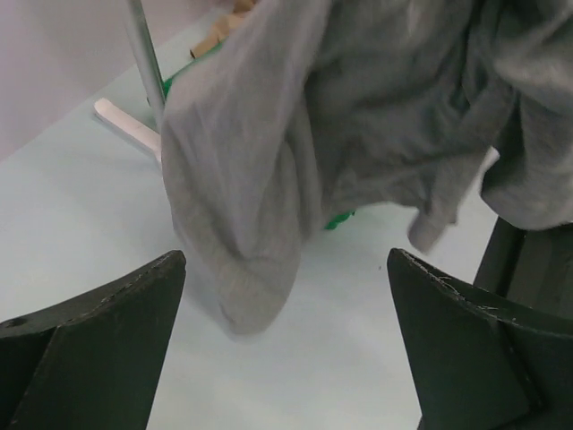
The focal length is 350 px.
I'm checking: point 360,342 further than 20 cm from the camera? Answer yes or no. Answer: Yes.
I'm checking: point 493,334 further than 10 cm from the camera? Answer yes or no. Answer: No.
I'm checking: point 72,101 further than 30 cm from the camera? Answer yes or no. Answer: Yes.
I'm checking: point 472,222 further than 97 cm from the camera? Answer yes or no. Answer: No.
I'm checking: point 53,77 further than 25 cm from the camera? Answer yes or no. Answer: Yes.
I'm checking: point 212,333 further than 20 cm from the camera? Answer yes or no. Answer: Yes.
